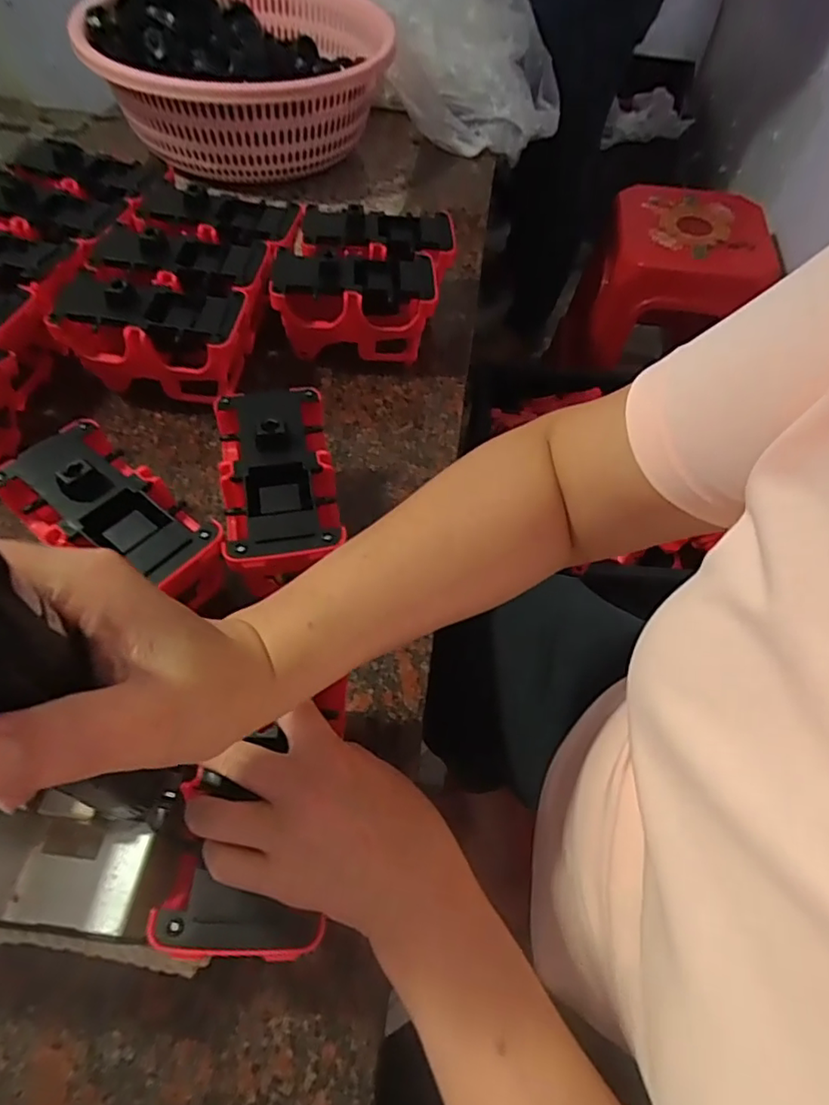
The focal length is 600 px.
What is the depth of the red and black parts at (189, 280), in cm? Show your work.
Edge pixels: (197, 186), (121, 392)
Physical size ≈ 21.2 cm
Size in pixels = sqrt((197 - 121)^2 + (392 - 186)^2) = 220 px
Distance = focal length * physical size / size in pixels = 600 * 21.2 / 220 = 57.8 cm
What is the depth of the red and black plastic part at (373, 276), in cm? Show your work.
Edge pixels: (273, 264), (452, 264)
Physical size ≈ 18.0 cm
Size in pixels = 452 - 273 = 179 px
Distance = focal length * physical size / size in pixels = 600 * 18.0 / 179 = 60.3 cm
